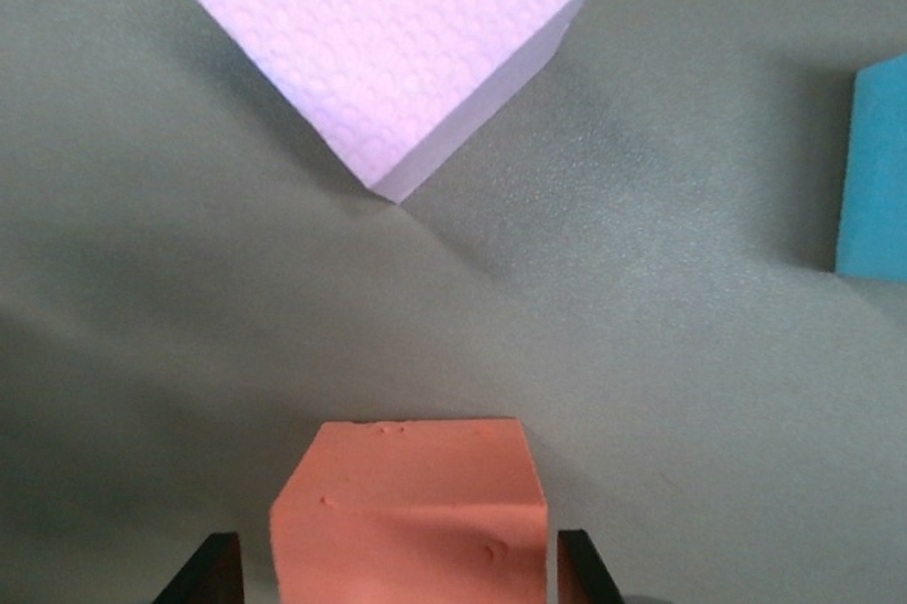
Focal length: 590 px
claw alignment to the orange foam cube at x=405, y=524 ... Right: 0.004 meters, up: 0.025 meters.
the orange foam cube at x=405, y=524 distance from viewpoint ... 0.120 meters.
